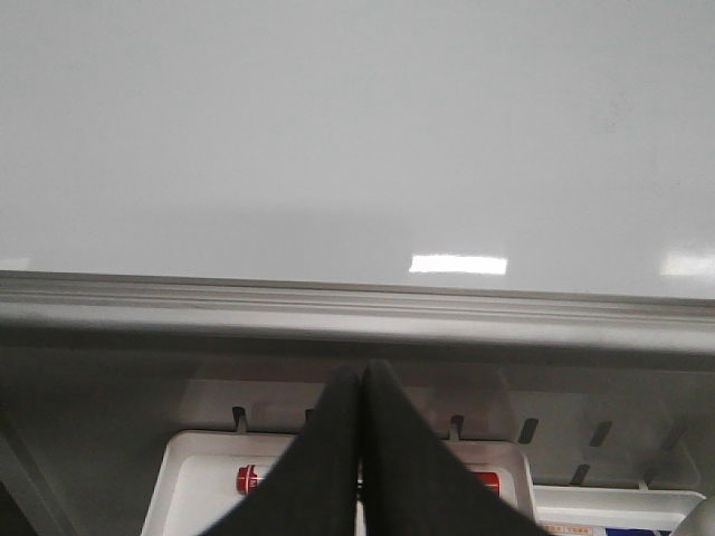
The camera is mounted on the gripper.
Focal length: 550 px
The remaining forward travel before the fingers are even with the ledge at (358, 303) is 83 millimeters.
